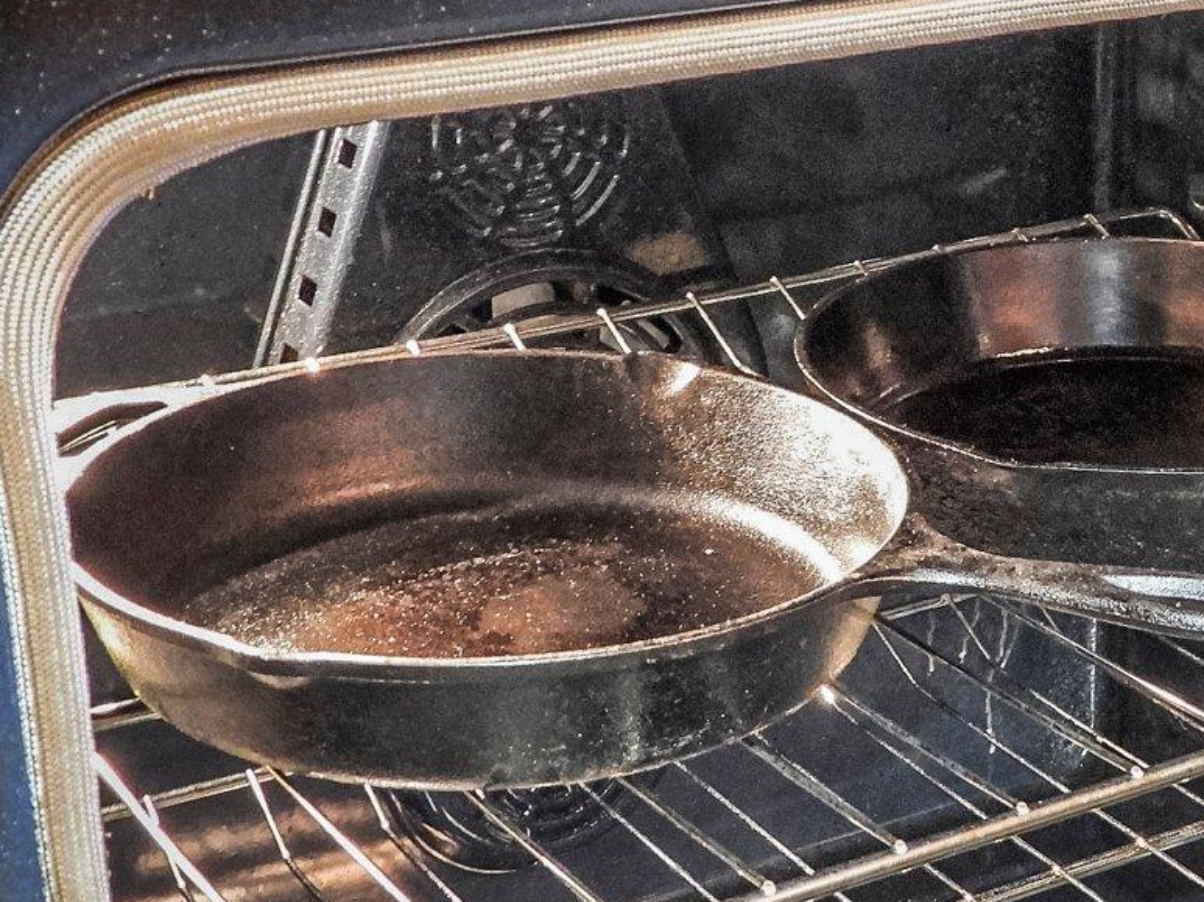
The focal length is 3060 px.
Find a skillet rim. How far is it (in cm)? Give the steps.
Position in the image: (477, 664)
Edge pixels: (73, 581), (910, 507)
Span in the image = √((910 - 73)² + (581 - 507)²) = 840 px
Physical span ≈ 25.1 cm
Depth = focal length × physical span / span in the image = 3060 × 25.1 / 840 = 91.4 cm
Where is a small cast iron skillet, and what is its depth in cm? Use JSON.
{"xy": [1190, 402], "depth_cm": 124.6}
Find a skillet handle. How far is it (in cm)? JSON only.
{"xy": [1075, 586], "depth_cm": 93.3}
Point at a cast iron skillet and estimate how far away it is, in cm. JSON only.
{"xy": [517, 567], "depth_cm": 109.4}
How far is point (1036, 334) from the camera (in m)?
1.310
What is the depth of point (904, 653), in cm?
147.2
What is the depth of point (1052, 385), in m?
1.269
